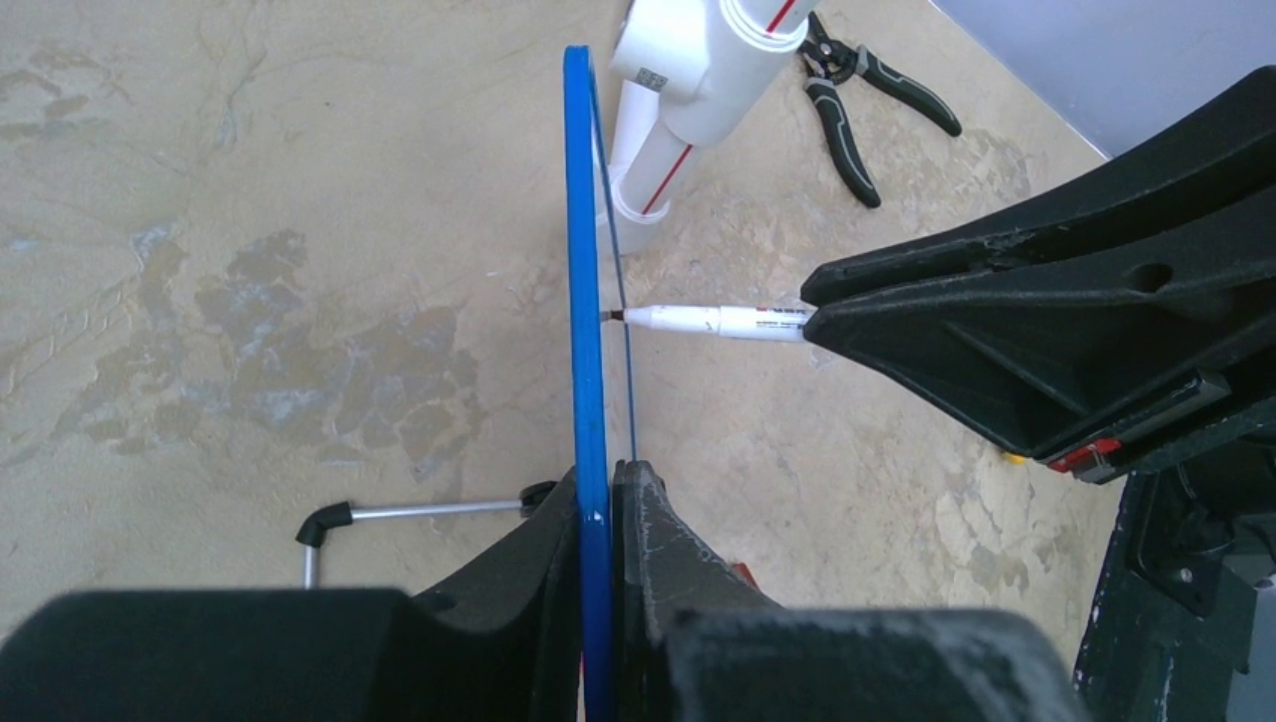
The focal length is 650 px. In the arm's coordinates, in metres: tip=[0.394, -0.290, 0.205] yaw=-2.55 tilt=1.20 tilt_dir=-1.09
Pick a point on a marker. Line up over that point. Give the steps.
Marker: pixel (738, 322)
Spot straight below the gripper: (522, 540)
Gap right in the picture ≈ 0.040 m
Gap up in the picture ≈ 0.049 m
Picture right, in the arm's axes = (cos(yaw), sin(yaw)) = (cos(-2.55), sin(-2.55)) = (-0.830, -0.558)
Picture up, in the arm's axes = (-sin(yaw), cos(yaw)) = (0.558, -0.830)
Move = gap right × picture right + gap up × picture up = 0.040 × (-0.830, -0.558) + 0.049 × (0.558, -0.830) = (-0.006, -0.063) m
Goal = tip + move = (0.394, -0.290) + (-0.006, -0.063) = (0.388, -0.353) m
Length of the move = √((-0.006)² + (-0.063)²) = 0.063 m
Lined up already (within 0.02 m)? 0.063 ≥ 0.02, so no
